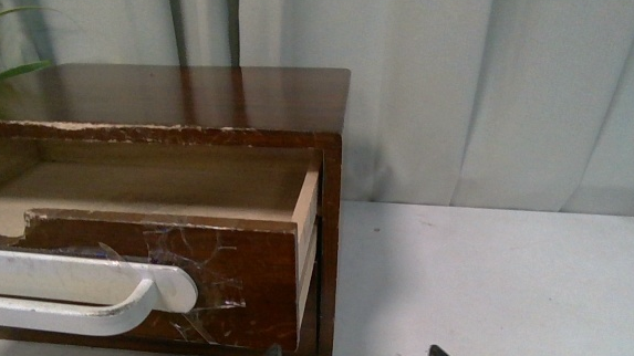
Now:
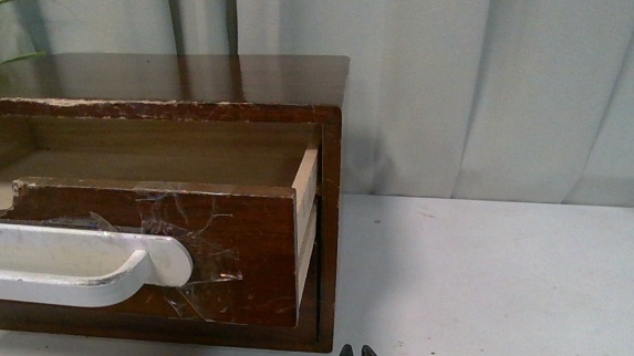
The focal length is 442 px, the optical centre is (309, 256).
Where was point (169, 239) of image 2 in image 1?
[175, 269]
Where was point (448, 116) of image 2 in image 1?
[448, 126]
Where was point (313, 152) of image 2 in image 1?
[314, 175]
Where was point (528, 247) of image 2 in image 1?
[525, 256]
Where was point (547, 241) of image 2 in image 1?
[544, 251]
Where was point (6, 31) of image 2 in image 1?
[10, 40]
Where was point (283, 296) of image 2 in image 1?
[285, 322]
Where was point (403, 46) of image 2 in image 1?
[403, 58]
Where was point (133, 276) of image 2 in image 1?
[141, 306]
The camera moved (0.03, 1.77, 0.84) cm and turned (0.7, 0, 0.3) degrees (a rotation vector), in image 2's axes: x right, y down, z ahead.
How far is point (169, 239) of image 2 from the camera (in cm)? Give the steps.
Same point in image 1: (175, 269)
Lens distortion: small
Without the rotation = (175, 269) rotated by (-0.7, 0, -0.3) degrees = (175, 275)
Shift in y = 275 − 239 = 36 px
Pixels from centre = 275 − 256 = 19 px
Depth = (focal length × move down − pixels from centre × move ahead) / shift = (442 × 1.77 − 19 × 0.84) / 36 = (782.34 − 15.96) / 36 = 766.38 / 36 = 21.3 cm
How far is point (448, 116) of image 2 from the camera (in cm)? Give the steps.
Same point in image 1: (448, 126)
Lens distortion: small
Without the rotation = (448, 126) rotated by (-0.7, 0, -0.3) degrees = (447, 131)
Shift in y = 131 − 116 = 15 px
Pixels from centre = 131 − 256 = -125 px
Depth = (focal length × move down − pixels from centre × move ahead) / shift = (442 × 1.77 − (-125) × 0.84) / 15 = (782.34 − (-105)) / 15 = 887.34 / 15 = 59.2 cm
